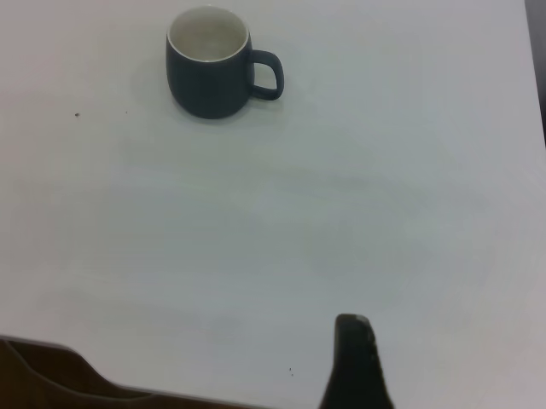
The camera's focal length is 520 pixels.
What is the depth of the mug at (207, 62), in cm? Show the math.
Actual span ≈ 9.5 cm
Edges: (167, 77), (252, 47)
Apparent span = √((252 − 167)² + (77 − 47)²) = 90 px
Depth = focal length × actual span ÷ apparent span = 520 × 9.5 ÷ 90 = 54.9 cm
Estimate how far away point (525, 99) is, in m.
0.610
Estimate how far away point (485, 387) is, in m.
0.453
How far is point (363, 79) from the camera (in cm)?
61.3
